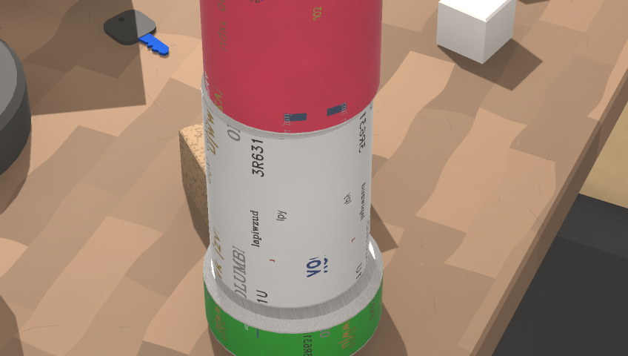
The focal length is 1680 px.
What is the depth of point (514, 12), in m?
0.960
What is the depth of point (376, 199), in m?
0.872
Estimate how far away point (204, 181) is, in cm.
83.8
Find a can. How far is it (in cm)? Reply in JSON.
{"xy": [288, 208], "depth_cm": 72.0}
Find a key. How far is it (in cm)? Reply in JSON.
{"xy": [134, 30], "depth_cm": 97.4}
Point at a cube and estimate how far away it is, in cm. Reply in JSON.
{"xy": [475, 27], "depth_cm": 94.1}
